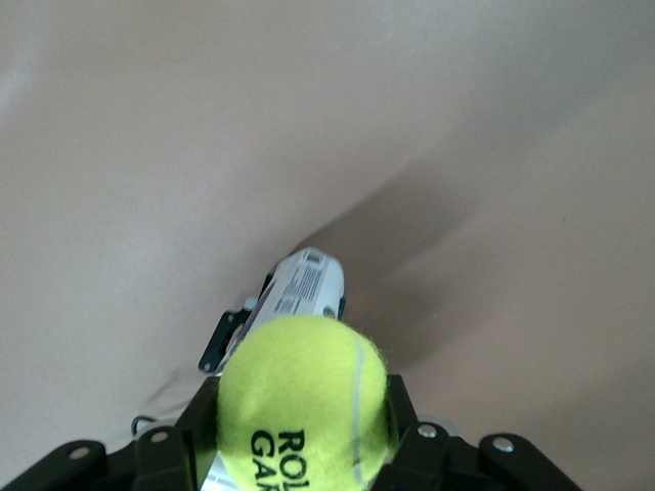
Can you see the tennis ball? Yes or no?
Yes

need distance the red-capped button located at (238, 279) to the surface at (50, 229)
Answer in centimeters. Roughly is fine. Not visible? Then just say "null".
null

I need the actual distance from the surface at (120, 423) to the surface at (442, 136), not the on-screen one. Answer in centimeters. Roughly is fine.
54 cm

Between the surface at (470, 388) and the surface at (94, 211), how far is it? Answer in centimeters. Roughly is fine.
46 cm

